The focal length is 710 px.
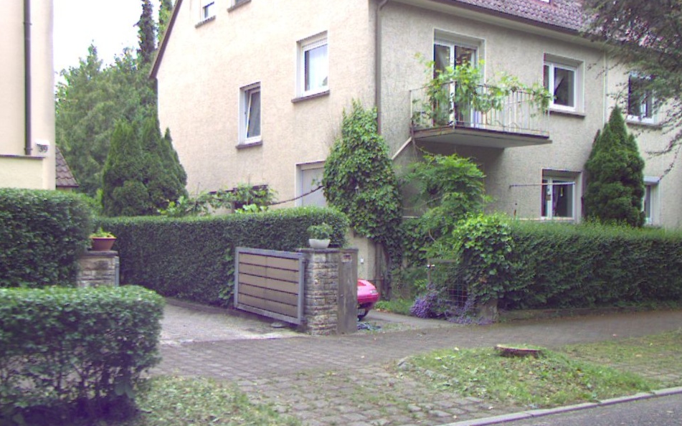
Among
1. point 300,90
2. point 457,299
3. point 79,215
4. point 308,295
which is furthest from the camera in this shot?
point 300,90

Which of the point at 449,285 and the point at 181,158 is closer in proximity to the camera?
the point at 449,285

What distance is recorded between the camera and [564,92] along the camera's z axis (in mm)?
22175

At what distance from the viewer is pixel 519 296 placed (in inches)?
561

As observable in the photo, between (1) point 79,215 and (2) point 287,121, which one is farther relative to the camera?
(2) point 287,121

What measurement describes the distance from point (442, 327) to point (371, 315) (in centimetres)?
195

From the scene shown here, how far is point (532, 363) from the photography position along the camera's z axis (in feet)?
25.8

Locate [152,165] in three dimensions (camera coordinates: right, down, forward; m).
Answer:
(-4.76, -1.18, 17.44)

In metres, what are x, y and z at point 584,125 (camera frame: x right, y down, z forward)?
(6.57, -2.29, 21.06)

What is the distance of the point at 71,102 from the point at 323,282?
2233 cm

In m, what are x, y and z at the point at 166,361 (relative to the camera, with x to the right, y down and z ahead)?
(-1.93, 1.58, 7.60)

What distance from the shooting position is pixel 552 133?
65.8ft

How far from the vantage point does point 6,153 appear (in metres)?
8.51

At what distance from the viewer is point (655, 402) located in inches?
286

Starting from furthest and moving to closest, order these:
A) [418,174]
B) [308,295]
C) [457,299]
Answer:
[418,174] → [457,299] → [308,295]

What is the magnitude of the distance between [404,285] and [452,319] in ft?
8.13

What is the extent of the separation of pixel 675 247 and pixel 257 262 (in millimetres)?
10678

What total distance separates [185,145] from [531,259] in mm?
11348

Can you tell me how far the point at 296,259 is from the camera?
34.9ft

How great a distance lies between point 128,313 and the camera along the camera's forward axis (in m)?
4.90

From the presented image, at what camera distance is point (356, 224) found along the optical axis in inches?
606

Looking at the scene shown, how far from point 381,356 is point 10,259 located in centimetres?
444

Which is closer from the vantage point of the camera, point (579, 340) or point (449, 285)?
point (579, 340)
